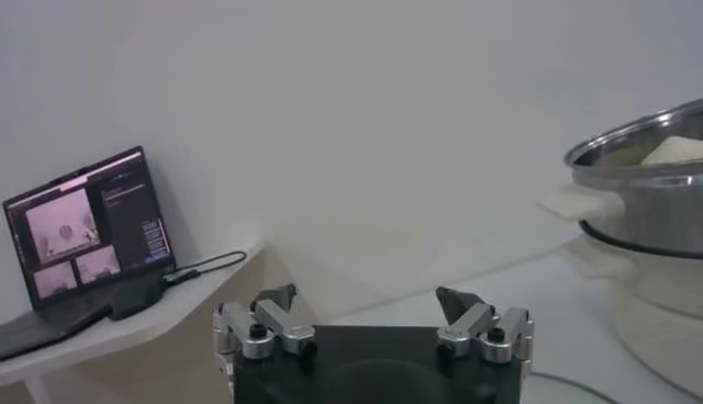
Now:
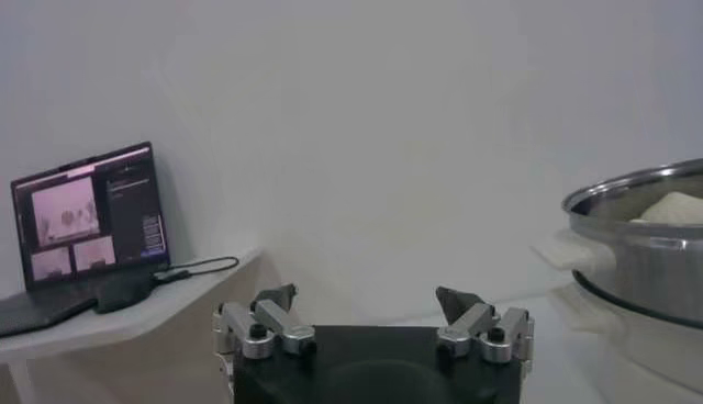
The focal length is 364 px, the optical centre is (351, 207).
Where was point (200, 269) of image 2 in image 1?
[208, 267]
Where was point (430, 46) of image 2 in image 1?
[412, 19]
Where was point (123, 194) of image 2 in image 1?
[120, 202]
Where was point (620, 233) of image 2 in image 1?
[625, 178]
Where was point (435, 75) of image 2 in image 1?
[421, 48]
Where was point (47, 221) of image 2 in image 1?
[45, 237]
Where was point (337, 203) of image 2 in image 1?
[336, 187]
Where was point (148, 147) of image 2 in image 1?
[140, 152]
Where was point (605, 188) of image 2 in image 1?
[604, 140]
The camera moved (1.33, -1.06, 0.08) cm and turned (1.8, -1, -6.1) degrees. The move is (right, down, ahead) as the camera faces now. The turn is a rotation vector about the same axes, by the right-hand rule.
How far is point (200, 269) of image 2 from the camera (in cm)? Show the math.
Match in image 1: (208, 267)
Lens distortion: small
With the camera's turn undone = (208, 267) rotated by (-1.8, 1, 6.1) degrees = (208, 263)
Shift in x = 208 - 200 = 8 px, too small to triangulate
Depth by eye ≈ 61.4 cm
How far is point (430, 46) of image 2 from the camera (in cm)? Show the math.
Match in image 1: (412, 19)
Lens distortion: small
With the camera's turn undone = (412, 19) rotated by (-1.8, 1, 6.1) degrees = (436, 40)
Shift in x = 436 - 430 = 6 px, too small to triangulate
Depth by eye ≈ 66.9 cm
